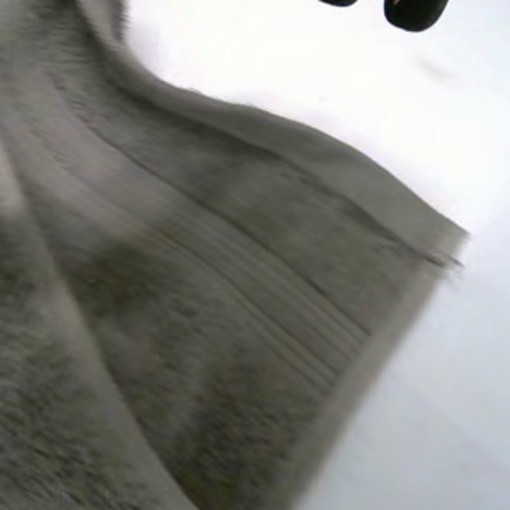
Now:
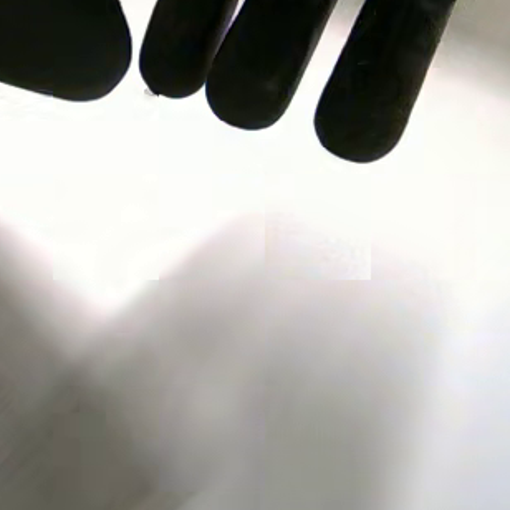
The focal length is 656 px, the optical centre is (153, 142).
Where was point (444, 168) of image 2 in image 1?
out of view
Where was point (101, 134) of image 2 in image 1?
[300, 5]
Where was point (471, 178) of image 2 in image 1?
out of view
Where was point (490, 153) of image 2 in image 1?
out of view
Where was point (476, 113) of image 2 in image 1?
out of view
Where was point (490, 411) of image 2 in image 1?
out of view
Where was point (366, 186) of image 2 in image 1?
out of view
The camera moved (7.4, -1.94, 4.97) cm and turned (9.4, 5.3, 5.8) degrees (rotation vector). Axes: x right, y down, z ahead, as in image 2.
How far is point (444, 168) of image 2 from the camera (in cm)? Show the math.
Same point in image 1: out of view, so can't triangulate
Estimated depth ≈ 41.6 cm
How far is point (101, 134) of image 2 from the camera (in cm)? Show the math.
Same point in image 1: (300, 5)
Lens distortion: small
Corrected for the turn = (300, 5) rotated by (-9.4, -5.3, -5.8) degrees = (226, 105)
Shift in x = 226 − 101 = 125 px
Pixels from centre = 226 − 153 = 73 px
Depth = (focal length × move right − pixels from centre × move ahead) / shift = (656 × 7.4 − 73 × 4.97) / 125 = (4854.4 − 362.81) / 125 = 4491.59 / 125 = 35.9 cm
